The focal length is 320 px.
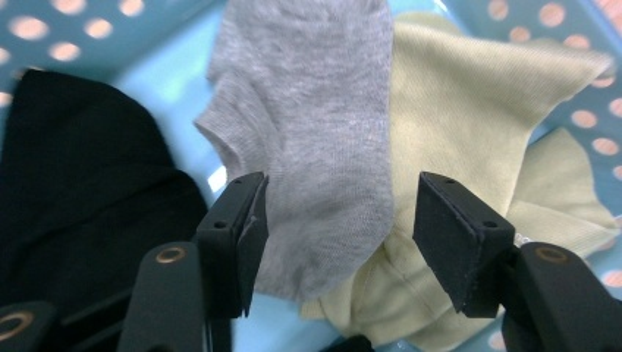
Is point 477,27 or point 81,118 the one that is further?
point 477,27

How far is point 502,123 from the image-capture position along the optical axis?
12.9 centimetres

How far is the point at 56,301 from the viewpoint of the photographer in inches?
4.55

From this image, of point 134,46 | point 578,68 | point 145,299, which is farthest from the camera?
point 134,46

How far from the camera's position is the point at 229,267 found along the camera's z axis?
0.070 metres

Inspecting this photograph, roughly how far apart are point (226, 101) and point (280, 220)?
4.7 cm

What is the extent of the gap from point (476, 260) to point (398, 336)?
0.080m

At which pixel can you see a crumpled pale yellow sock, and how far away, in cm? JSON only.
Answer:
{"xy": [471, 123], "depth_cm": 13.3}

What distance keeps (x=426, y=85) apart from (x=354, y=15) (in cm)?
4.3

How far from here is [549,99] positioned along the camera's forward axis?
0.115m

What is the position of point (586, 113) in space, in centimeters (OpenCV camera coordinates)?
(11.6, -2.6, 13.3)

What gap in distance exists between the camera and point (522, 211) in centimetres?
12.7

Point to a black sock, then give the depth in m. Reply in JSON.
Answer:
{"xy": [79, 182], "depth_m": 0.117}

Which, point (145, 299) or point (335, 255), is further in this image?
point (335, 255)

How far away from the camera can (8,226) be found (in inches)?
4.58

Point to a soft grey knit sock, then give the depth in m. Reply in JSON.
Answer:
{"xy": [316, 147], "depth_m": 0.130}

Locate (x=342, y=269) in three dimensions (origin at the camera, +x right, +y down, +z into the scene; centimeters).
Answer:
(1.1, 3.4, 11.6)

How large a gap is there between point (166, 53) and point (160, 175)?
5.7 centimetres

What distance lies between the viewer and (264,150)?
0.118 metres

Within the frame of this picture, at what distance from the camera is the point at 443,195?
83 mm
